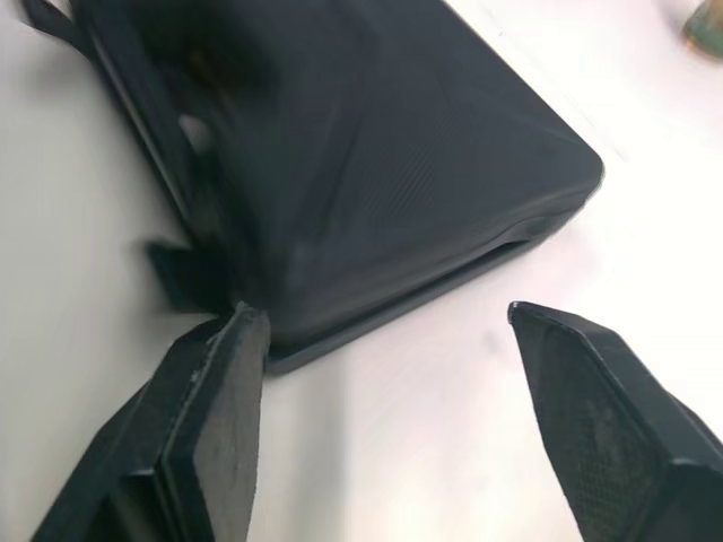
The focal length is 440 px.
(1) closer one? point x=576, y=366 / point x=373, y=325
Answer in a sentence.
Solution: Point x=576, y=366 is closer.
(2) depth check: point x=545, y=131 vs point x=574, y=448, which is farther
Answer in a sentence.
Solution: Point x=545, y=131, it's more distant.
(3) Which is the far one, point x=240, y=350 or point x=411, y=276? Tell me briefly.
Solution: Farther: point x=411, y=276
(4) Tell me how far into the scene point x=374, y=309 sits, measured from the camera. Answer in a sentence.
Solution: Its depth is about 0.175 m.
